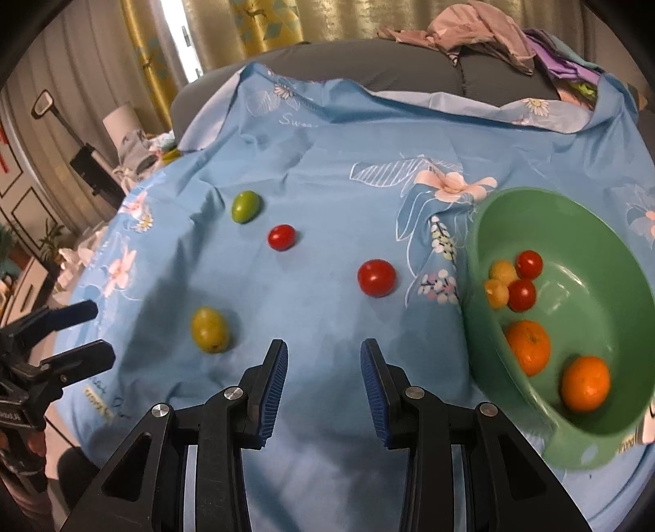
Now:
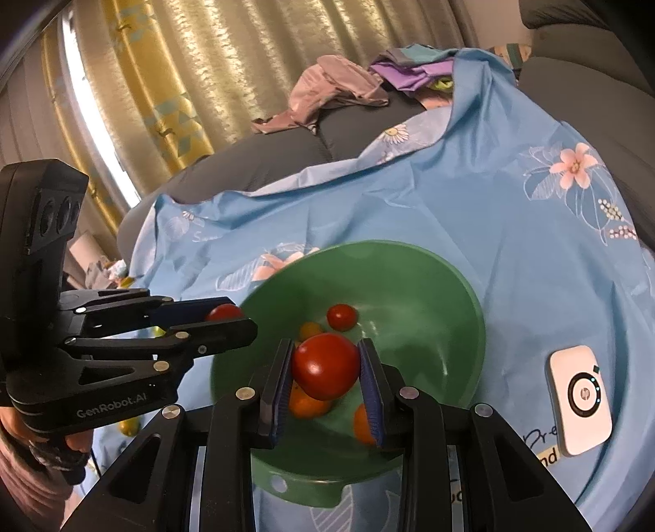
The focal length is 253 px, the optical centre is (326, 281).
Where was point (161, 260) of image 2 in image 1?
[233, 134]
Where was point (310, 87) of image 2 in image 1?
[463, 22]
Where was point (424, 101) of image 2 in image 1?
[560, 90]
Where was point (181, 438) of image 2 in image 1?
on the gripper
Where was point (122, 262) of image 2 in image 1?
[169, 134]
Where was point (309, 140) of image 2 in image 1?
[446, 67]
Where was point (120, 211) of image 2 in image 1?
[176, 85]
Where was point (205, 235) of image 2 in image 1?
[297, 120]
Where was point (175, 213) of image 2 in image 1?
[264, 86]
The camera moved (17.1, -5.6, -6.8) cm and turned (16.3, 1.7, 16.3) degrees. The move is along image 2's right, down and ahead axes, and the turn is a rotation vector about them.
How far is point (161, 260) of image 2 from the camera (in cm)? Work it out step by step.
In image 1: (233, 134)
Lens distortion: too large to triangulate
Depth ≈ 59.9 cm
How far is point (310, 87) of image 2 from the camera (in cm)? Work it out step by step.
In image 1: (463, 22)
Lens distortion: too large to triangulate
Depth ≈ 49.6 cm
